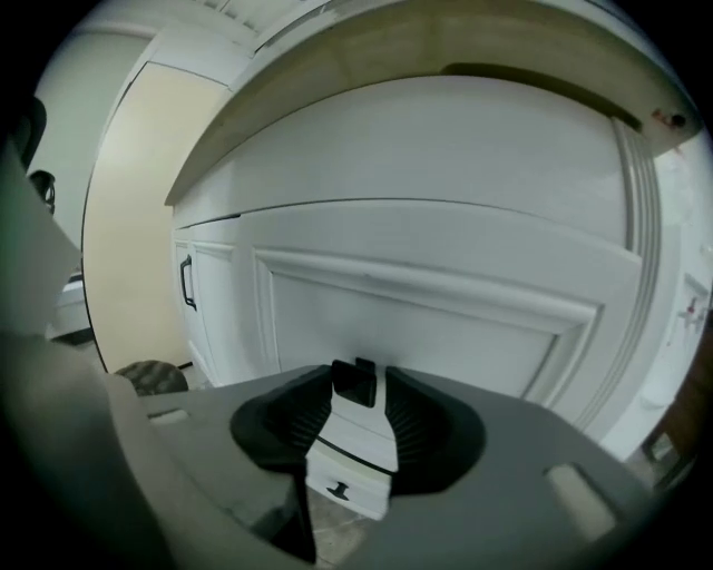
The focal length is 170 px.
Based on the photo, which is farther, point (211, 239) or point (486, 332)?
point (211, 239)

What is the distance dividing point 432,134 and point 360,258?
0.075 m

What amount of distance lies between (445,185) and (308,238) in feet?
0.272

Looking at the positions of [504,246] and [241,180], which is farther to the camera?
[241,180]

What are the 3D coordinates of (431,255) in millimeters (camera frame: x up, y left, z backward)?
(12, -32, -70)

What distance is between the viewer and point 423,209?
0.228 ft

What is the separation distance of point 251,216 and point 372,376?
16.5 cm

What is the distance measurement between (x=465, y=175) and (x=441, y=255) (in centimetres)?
4.0

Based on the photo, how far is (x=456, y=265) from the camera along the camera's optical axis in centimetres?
6.5

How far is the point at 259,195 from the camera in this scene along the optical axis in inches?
4.86

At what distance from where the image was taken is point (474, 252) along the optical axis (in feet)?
0.200

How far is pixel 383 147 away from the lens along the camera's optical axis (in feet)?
0.244

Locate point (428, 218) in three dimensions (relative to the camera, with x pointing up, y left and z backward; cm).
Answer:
(2.9, -3.1, -6.9)

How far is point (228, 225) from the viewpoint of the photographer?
15.5 centimetres

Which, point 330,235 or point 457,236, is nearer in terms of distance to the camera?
point 457,236

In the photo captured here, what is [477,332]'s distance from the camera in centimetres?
6.7

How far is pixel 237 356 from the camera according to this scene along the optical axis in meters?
0.197
